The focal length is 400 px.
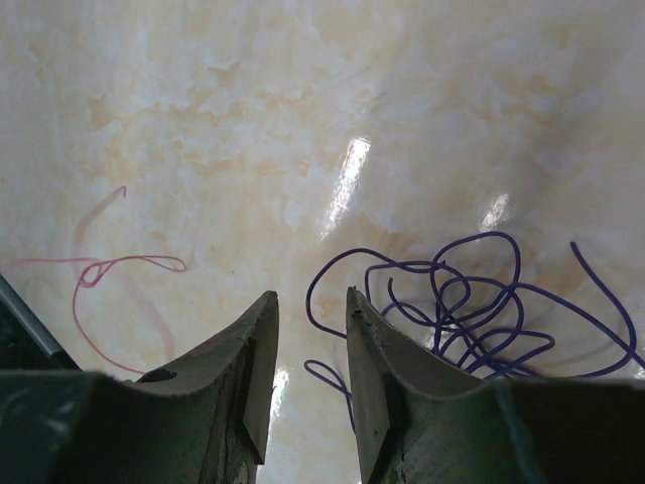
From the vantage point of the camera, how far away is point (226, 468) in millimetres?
67

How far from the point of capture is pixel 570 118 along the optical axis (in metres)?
0.149

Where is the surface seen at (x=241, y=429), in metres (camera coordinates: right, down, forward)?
(-0.015, 0.034, 0.073)

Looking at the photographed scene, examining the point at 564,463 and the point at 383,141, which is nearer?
the point at 564,463

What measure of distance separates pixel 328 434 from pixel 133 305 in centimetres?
19.5

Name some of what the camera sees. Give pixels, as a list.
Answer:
- tangled thin purple wires (464, 308)

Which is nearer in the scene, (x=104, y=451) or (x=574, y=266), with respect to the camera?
(x=104, y=451)

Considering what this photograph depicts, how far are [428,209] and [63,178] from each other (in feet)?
1.146

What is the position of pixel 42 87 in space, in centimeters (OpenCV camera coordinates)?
(-26.8, -15.2, 37.4)

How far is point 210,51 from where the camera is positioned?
9.80 inches

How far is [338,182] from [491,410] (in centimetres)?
17.8

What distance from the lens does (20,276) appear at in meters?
0.445

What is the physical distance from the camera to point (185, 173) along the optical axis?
272 millimetres

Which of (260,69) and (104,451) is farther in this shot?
(260,69)

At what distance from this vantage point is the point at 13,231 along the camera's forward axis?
1.454ft

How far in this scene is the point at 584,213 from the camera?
149 mm

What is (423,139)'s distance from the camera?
18.0 cm

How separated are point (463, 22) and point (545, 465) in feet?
0.595
